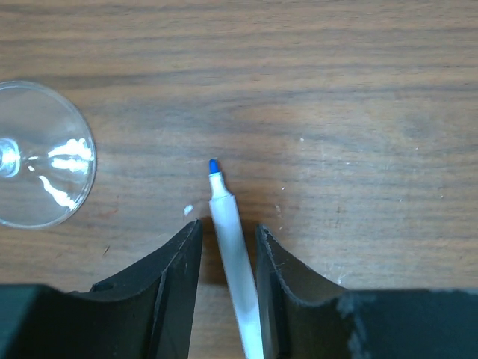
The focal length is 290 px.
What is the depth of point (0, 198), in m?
0.16
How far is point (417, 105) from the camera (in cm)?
14.0
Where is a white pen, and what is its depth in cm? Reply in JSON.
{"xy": [222, 206], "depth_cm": 14.5}
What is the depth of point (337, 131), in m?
0.14
